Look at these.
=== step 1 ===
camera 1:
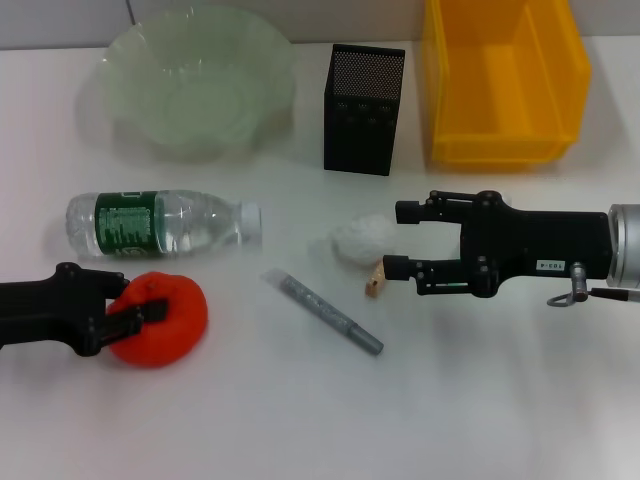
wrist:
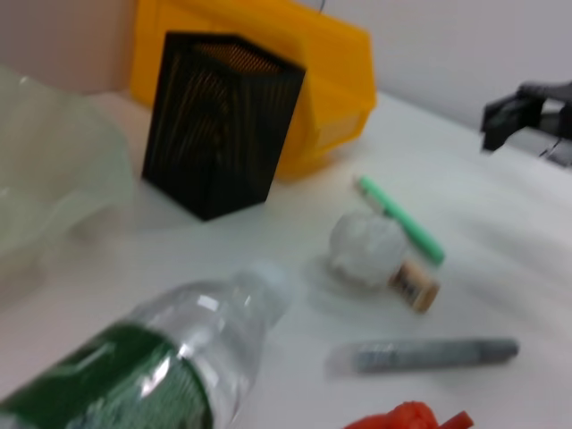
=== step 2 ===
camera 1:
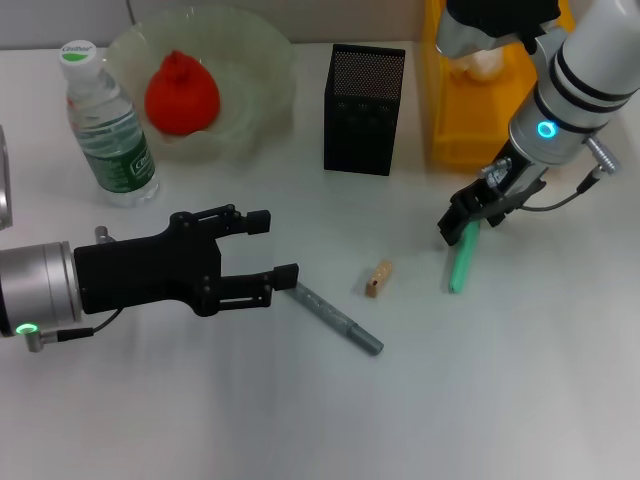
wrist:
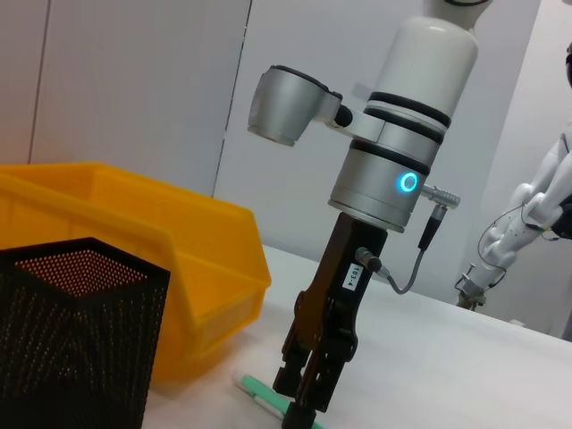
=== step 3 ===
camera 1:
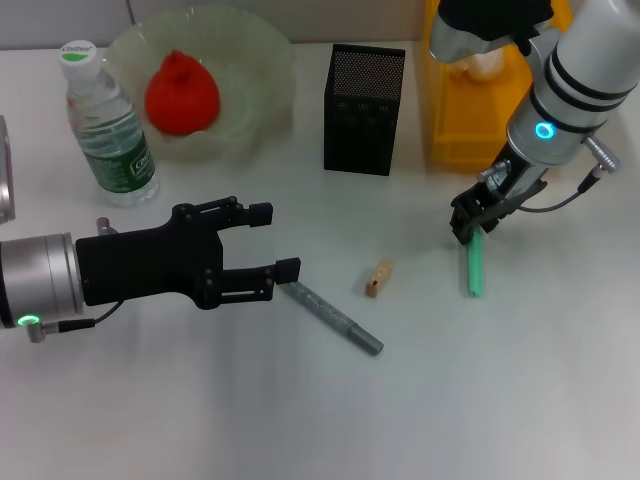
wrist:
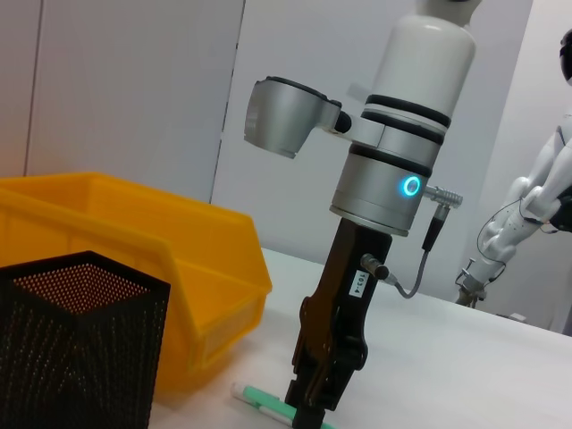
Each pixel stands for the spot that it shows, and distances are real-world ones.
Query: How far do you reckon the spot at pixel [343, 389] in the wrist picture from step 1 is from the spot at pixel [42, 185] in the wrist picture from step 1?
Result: 227mm
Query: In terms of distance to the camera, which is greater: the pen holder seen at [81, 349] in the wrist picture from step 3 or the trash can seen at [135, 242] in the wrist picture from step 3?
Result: The trash can
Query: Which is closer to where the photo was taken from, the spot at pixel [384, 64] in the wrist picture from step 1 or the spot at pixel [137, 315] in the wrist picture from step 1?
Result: The spot at pixel [137, 315] in the wrist picture from step 1
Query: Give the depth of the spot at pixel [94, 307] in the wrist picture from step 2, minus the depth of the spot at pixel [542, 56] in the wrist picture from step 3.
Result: -2026mm
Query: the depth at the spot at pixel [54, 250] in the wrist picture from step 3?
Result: 425mm
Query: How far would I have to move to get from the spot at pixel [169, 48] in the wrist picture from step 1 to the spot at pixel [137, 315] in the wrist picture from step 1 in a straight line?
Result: 211mm
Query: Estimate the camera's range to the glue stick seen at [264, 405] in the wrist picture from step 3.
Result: 412mm
